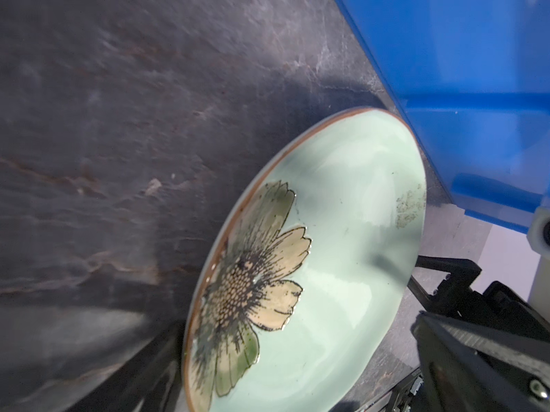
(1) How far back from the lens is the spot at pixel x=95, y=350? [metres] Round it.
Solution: Roughly 0.09 m.
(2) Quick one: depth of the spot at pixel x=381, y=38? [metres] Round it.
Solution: Roughly 0.11 m.
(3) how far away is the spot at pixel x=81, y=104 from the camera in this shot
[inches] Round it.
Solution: Roughly 3 in.
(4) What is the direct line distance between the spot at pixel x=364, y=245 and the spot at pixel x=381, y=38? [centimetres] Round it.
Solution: Roughly 12 cm.
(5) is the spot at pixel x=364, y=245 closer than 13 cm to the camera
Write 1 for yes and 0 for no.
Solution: 0
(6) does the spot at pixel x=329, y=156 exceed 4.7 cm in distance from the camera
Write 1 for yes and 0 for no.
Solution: 1
